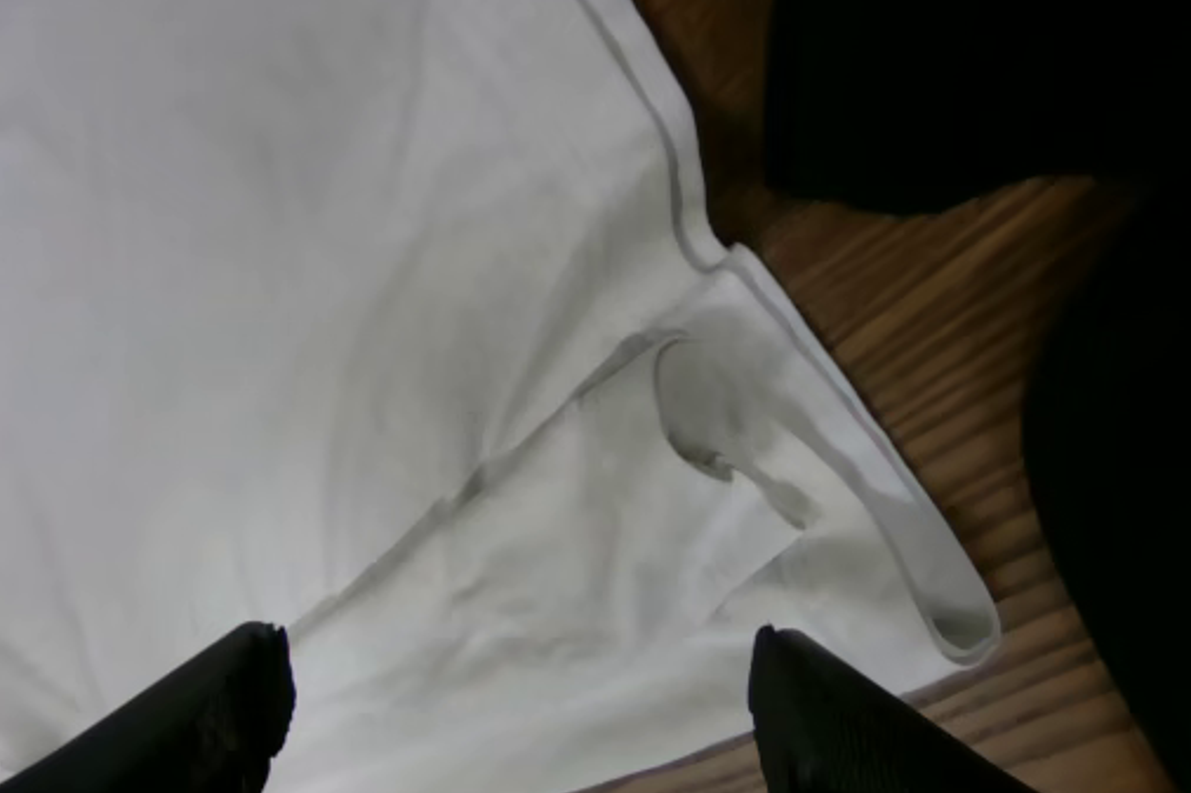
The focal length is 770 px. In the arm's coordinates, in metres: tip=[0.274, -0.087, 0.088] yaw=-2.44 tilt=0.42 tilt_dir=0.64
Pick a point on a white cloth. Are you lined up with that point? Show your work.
White cloth: pixel (262, 231)
Where the gripper would land: (698, 379)
Gap right in the picture ≈ -0.128 m
Gap up in the picture ≈ 0.022 m
Picture right, in the arm's axes = (cos(yaw), sin(yaw)) = (cos(-2.44), sin(-2.44)) = (-0.764, -0.645)
Picture up, in the arm's axes = (-sin(yaw), cos(yaw)) = (0.645, -0.764)
Move = gap right × picture right + gap up × picture up = -0.128 × (-0.764, -0.645) + 0.022 × (0.645, -0.764) = (0.112, 0.066) m
Target = tip + move = (0.274, -0.087) + (0.112, 0.066) = (0.386, -0.021) m
Distance to move = √(0.112² + 0.066²) = 0.130 m
Lined up (within 0.02 m)? 0.130 ≥ 0.02, so no
